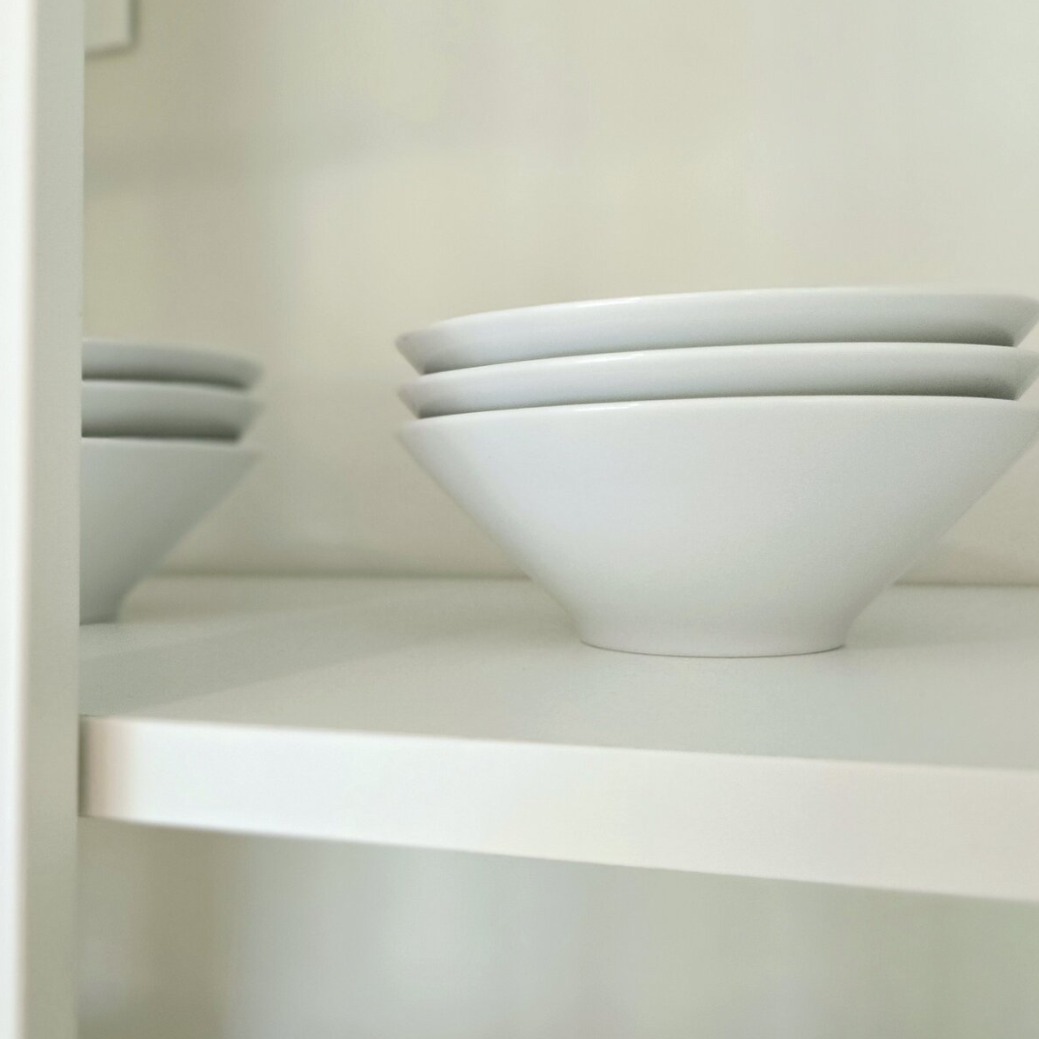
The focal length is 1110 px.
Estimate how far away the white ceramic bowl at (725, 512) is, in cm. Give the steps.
Opposite edges: (402, 434), (1038, 434)
Actual size ≈ 17.8 cm
Apparent size = 1038 − 402 = 636 px
Distance from the camera = focal length × actual size ÷ apparent size = 1110 × 17.8 ÷ 636 = 31.1 cm
